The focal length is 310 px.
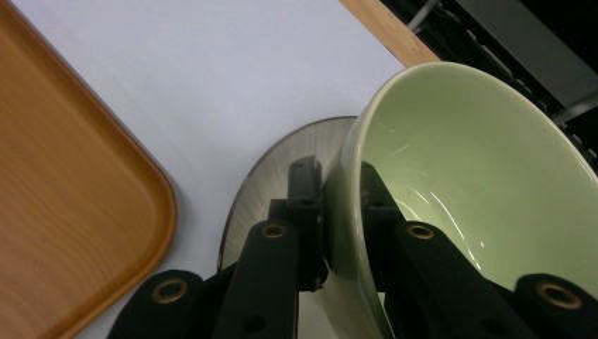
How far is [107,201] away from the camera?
0.137m

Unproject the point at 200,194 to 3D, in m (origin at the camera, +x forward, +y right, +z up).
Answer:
(0.159, -0.051, -0.013)

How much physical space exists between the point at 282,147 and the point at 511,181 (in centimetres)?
12.7

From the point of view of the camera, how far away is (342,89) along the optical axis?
9.38 inches

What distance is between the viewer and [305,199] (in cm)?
8.3

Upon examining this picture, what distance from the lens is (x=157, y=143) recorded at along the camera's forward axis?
0.162 m

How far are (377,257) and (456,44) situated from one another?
2.163 meters

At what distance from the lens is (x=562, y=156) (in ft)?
0.481

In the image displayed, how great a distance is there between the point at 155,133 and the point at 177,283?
123 mm

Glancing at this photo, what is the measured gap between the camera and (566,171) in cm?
14.6

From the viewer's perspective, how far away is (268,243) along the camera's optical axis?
0.069 meters

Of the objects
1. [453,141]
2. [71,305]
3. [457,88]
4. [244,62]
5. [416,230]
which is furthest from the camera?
[244,62]

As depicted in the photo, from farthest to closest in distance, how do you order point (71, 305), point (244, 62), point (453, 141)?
point (244, 62)
point (453, 141)
point (71, 305)

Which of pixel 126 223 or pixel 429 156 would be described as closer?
pixel 126 223

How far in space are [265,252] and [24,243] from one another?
0.378 ft

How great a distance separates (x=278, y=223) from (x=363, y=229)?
0.069 feet

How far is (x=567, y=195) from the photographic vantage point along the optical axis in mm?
147

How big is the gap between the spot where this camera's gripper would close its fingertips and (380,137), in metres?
0.071

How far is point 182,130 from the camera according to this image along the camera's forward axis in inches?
6.72

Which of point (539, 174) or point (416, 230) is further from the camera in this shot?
point (539, 174)

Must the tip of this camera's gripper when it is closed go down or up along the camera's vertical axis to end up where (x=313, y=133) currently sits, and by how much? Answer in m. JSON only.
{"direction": "up", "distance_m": 0.026}

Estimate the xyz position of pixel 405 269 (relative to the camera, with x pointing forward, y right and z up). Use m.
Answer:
(0.063, 0.022, -0.021)

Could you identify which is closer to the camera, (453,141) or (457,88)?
(457,88)

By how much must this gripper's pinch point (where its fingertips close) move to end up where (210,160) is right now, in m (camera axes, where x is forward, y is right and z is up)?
(0.058, -0.057, 0.011)

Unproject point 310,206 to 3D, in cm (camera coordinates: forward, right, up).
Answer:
(8.0, 0.3, -1.0)

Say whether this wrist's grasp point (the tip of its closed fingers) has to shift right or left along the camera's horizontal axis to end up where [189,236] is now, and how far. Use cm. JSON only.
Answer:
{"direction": "left", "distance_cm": 6.1}

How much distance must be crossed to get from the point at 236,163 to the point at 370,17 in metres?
0.250
